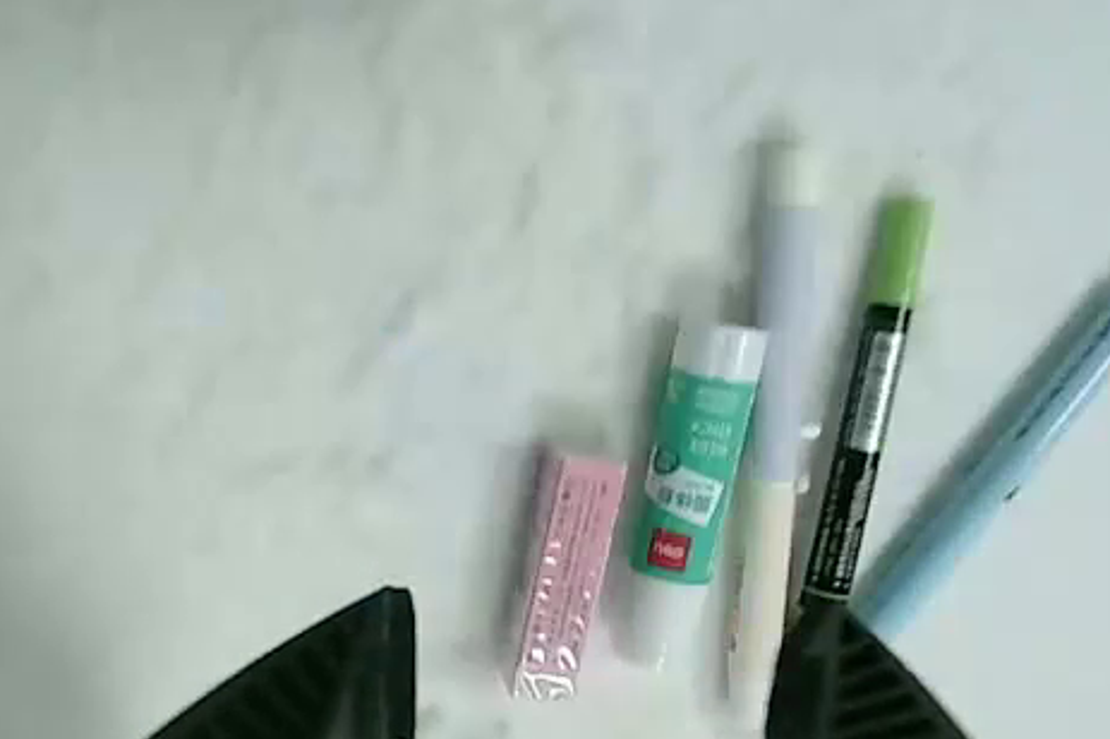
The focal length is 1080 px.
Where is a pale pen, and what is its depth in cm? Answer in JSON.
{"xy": [780, 361], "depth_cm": 25.8}
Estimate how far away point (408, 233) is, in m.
0.244
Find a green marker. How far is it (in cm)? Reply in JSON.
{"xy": [869, 397], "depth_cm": 26.0}
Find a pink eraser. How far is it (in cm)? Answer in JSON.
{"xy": [564, 572], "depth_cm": 25.5}
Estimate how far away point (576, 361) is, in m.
0.253
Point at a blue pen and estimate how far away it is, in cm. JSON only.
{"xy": [1020, 445], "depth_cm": 27.0}
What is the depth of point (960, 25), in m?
0.256
